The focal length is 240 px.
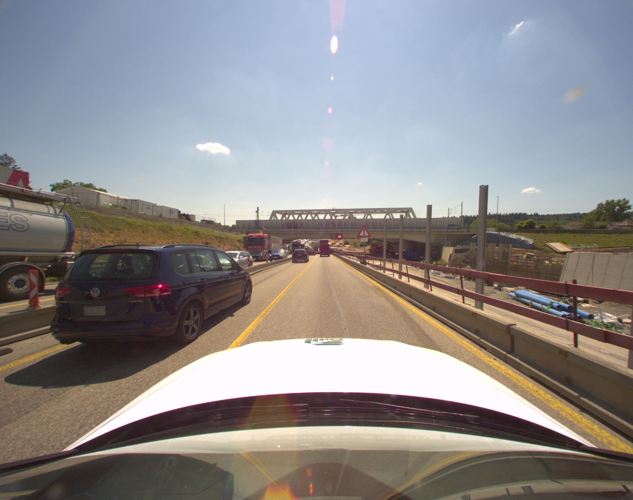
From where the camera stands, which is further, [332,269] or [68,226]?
[332,269]

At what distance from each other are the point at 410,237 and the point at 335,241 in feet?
67.6

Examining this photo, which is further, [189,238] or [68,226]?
[189,238]

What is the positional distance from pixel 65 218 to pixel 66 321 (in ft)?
30.3

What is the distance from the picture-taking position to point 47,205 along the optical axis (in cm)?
852

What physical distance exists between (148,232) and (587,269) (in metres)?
48.2

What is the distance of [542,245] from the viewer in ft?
171

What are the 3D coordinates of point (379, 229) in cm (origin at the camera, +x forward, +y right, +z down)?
(7820, 1939, -635)

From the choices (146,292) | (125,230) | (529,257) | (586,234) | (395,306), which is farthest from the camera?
(586,234)

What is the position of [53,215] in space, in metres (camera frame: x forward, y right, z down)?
(8.45, -9.54, -1.16)

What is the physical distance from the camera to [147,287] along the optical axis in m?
3.12

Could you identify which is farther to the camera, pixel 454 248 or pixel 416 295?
pixel 454 248

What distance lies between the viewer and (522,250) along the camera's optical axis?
47271 mm

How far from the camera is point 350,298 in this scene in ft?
24.1

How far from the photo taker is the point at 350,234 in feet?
226

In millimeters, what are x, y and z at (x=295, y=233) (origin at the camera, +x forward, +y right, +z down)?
(71922, -7714, -4499)

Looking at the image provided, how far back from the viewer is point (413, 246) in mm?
79208

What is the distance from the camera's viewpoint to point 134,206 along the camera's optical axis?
4221 centimetres

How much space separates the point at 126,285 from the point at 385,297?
6.32m

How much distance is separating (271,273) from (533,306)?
18069mm

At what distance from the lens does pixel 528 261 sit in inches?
1410

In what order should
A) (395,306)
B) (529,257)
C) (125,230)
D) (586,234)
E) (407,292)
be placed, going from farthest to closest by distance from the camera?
(586,234)
(529,257)
(125,230)
(407,292)
(395,306)

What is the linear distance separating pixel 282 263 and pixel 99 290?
76.2 feet
